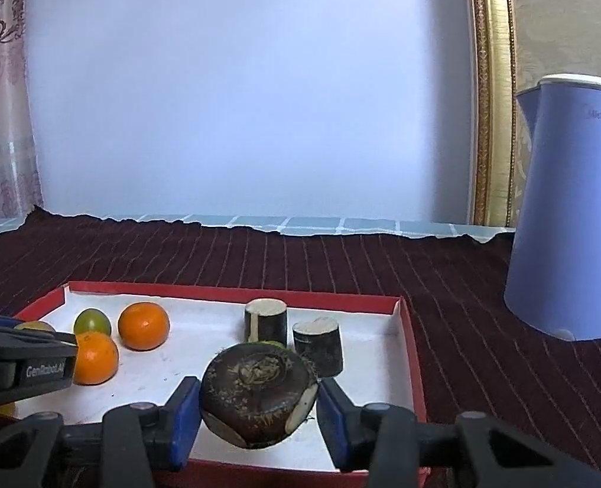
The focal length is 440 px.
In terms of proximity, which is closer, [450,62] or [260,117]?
[450,62]

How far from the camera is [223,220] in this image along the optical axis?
0.717 meters

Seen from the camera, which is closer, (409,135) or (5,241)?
(5,241)

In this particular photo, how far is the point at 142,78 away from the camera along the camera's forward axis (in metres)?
0.989

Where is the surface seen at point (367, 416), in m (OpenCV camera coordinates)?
(0.016, 0.039, 0.094)

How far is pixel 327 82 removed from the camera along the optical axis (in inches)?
34.55

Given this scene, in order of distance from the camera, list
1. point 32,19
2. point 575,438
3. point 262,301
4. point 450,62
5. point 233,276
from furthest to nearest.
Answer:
1. point 32,19
2. point 450,62
3. point 233,276
4. point 262,301
5. point 575,438

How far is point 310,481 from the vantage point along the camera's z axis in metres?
0.175

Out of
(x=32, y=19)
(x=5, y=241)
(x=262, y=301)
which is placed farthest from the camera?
(x=32, y=19)

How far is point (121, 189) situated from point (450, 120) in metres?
0.825

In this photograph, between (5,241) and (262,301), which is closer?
(262,301)

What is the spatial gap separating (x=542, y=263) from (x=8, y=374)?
0.391 m

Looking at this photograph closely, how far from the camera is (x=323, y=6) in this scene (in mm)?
827

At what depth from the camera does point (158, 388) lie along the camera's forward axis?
0.283 metres

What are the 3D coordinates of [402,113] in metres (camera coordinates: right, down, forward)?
(0.209, -0.265, 0.852)

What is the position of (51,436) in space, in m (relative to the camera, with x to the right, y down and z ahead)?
(-0.047, 0.036, 0.068)

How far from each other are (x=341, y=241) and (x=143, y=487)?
538 millimetres

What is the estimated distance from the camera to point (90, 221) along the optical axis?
28.90 inches

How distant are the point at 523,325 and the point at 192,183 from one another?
0.844 metres

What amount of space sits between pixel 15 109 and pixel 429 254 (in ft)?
4.079

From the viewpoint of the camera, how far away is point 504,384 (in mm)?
279

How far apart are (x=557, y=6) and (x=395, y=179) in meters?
0.496

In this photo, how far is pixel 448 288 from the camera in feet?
1.454
